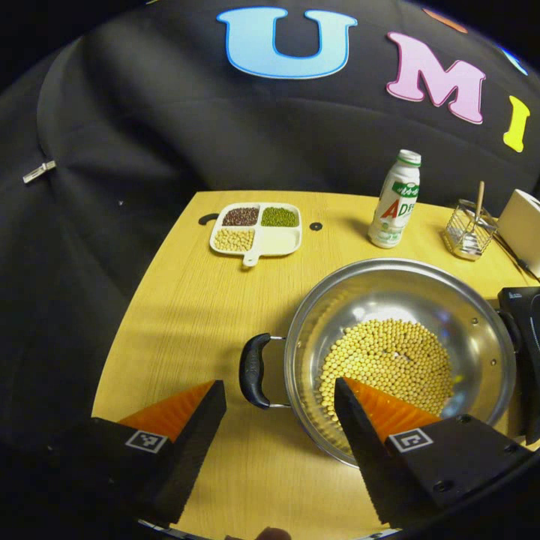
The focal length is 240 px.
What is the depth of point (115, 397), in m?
0.206
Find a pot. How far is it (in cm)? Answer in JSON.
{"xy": [400, 289], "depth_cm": 29.0}
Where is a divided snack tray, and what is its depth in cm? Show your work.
Pixel: (277, 238)
Opposite edges: (211, 234), (301, 234)
Span in pixels = 301 - 211 = 90 px
Real span ≈ 15.9 cm
Distance = focal length * real span / span in pixels = 240 * 15.9 / 90 = 42.4 cm
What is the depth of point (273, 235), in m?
0.406
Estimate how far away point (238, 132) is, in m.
0.475
